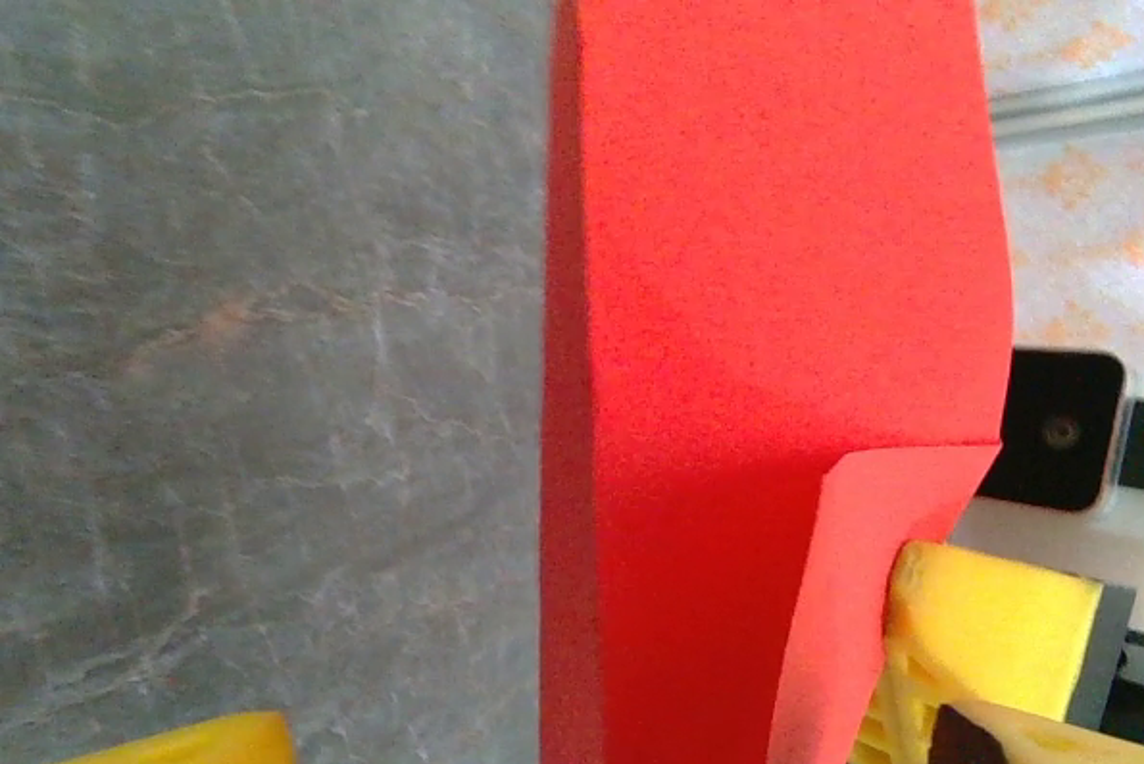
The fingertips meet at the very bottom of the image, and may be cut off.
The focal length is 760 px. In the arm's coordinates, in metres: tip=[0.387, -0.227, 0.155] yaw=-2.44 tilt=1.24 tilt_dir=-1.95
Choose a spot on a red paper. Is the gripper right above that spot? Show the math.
Red paper: pixel (779, 254)
Where the gripper would land: (615, 743)
Gap right in the image ≈ 0.021 m
Gap up in the image ≈ 0.063 m
Image right, in the arm's axes = (cos(yaw), sin(yaw)) = (cos(-2.44), sin(-2.44)) = (-0.764, -0.645)
Image up, in the arm's axes = (-sin(yaw), cos(yaw)) = (0.645, -0.764)
Move = gap right × image right + gap up × image up = 0.021 × (-0.764, -0.645) + 0.063 × (0.645, -0.764) = (0.025, -0.062) m
Target = tip + move = (0.387, -0.227) + (0.025, -0.062) = (0.412, -0.289) m
Length of the move = √(0.025² + (-0.062)²) = 0.067 m
Lined up (within 0.02 m)? 0.067 ≥ 0.02, so no
